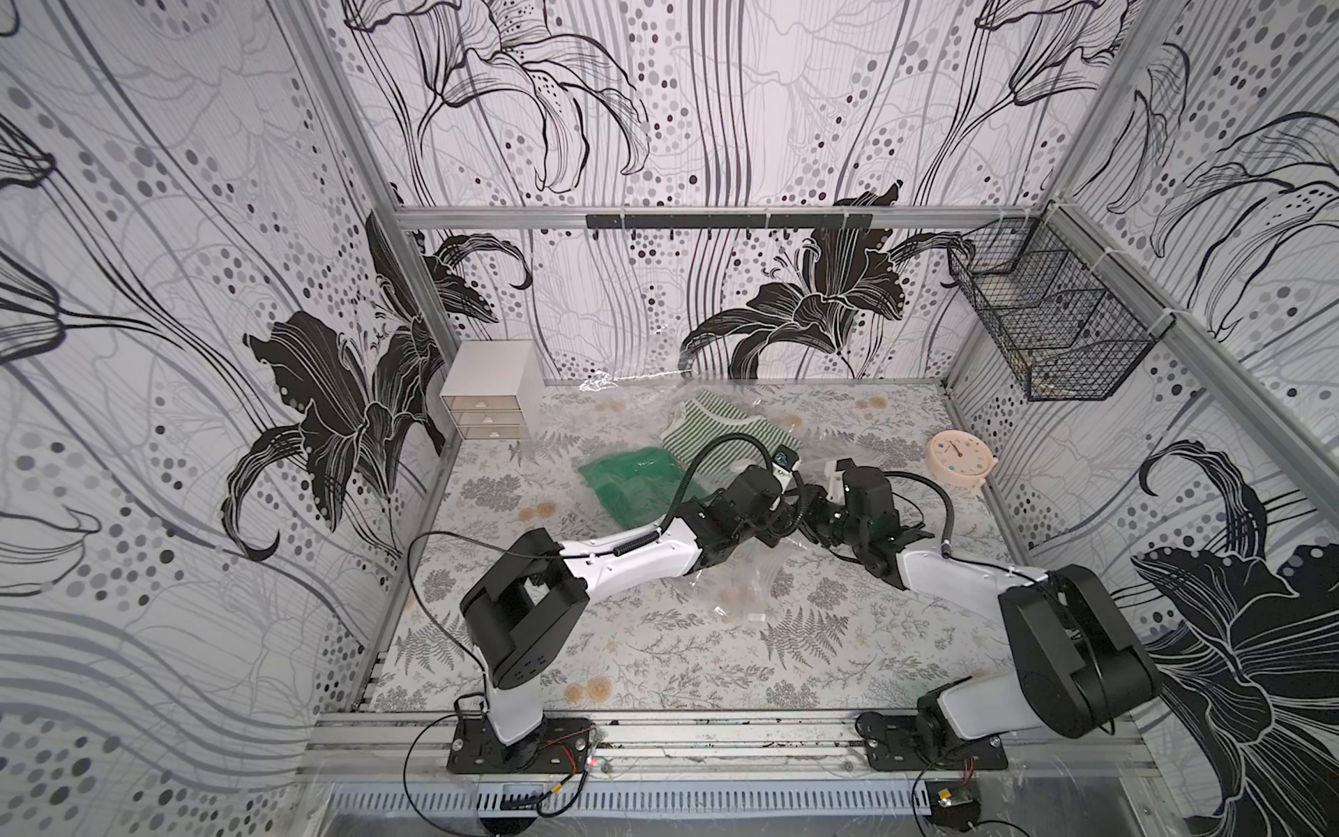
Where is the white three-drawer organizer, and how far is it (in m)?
(492, 389), 1.025 m
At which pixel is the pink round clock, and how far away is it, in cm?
(956, 458), 105.8 cm
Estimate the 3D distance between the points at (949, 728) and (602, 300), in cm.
95.0
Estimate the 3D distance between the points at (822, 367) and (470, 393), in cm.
80.8
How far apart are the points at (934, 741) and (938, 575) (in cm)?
24.8
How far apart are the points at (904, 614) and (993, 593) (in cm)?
40.7
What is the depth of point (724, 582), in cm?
92.5
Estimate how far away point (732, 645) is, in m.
0.847
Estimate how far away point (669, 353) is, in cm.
121.2
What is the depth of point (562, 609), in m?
0.448
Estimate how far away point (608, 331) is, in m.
1.164
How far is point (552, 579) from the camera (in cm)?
50.3
